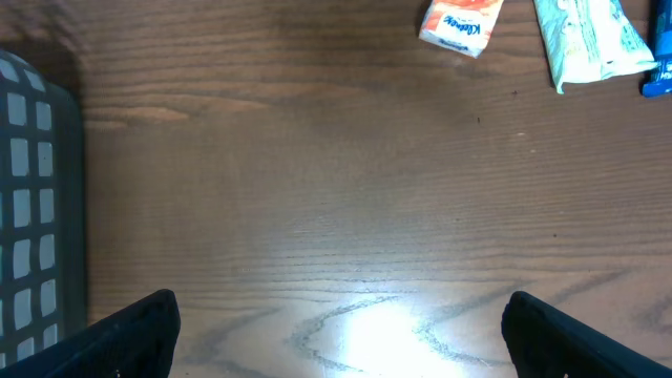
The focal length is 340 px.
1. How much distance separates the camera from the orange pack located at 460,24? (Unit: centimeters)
26.6 cm
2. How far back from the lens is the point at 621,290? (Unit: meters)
0.295 m
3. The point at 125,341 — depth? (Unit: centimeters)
7.7 cm
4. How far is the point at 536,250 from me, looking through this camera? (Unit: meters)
0.298 m
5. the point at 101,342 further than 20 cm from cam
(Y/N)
N
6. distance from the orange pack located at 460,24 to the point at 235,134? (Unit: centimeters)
21.1 cm
